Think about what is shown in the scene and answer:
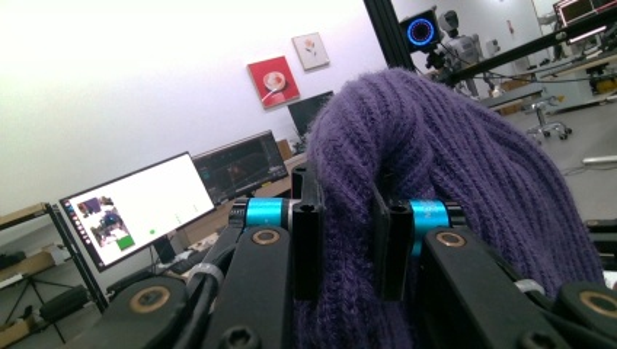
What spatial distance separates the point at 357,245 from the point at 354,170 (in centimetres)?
2.1

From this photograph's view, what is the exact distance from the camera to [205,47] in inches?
123.02

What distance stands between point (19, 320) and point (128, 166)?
4.333ft

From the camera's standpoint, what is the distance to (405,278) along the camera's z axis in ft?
0.273

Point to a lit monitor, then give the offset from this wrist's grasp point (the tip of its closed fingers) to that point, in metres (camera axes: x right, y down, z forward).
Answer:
(137, 211), offset (-0.843, 0.174, 1.416)

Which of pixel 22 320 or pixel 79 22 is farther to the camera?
pixel 79 22

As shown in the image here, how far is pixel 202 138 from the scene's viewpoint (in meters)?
3.048

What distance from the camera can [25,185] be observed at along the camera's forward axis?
238.8 cm

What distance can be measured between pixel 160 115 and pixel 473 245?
10.457 feet

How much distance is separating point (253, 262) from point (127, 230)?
5.519ft

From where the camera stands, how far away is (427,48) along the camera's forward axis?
1191 mm

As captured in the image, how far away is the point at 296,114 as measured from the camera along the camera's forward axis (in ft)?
10.943

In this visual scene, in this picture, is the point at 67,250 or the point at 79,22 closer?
the point at 67,250

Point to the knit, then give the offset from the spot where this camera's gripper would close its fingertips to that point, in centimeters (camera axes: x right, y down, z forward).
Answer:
(453, 162), offset (3.5, -1.1, -1.7)

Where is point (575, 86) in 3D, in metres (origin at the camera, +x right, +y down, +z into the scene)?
(3.195, -1.053, 3.757)

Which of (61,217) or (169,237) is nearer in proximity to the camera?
(169,237)

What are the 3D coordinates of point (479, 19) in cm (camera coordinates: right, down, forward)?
(250.1, -227.1, 459.8)

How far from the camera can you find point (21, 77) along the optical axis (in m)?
2.433

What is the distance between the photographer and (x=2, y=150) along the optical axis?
7.696 ft
